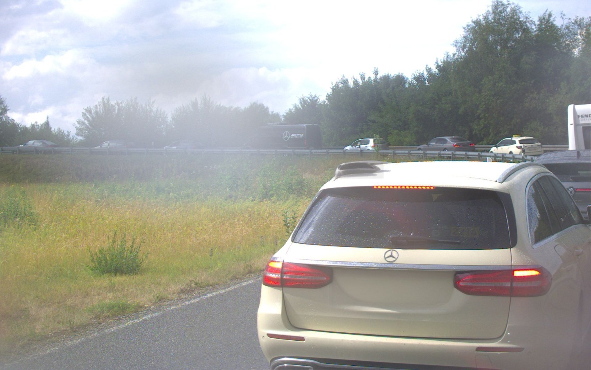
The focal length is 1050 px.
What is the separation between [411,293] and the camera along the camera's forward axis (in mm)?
5674

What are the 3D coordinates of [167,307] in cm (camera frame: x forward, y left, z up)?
(1078, 129, -128)

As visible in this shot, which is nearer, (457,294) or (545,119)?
(457,294)

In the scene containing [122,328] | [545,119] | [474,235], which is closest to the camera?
[474,235]

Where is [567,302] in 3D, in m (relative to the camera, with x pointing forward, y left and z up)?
(5.61, -1.46, -0.64)

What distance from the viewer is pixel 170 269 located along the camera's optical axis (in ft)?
49.1

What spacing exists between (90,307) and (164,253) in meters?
6.75

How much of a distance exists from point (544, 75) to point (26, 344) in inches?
2844

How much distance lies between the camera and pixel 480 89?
253 feet

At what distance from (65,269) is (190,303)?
4.21 metres

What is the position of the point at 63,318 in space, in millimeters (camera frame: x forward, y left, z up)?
(10402, 2271, -1343)

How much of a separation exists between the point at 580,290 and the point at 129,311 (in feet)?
19.3

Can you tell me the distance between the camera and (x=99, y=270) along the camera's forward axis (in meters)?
14.5

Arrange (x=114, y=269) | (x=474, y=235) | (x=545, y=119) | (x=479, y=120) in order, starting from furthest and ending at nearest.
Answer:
(x=479, y=120) → (x=545, y=119) → (x=114, y=269) → (x=474, y=235)

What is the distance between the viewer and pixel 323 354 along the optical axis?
18.6 ft

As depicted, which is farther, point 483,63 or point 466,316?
point 483,63

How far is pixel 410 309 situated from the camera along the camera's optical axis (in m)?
5.64

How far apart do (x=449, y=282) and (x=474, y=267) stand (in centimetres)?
15

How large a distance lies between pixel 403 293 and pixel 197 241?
44.4 feet

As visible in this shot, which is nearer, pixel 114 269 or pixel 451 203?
pixel 451 203

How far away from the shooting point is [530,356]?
5.38 m

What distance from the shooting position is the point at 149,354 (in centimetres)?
818

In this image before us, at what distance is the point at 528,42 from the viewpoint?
77838 millimetres
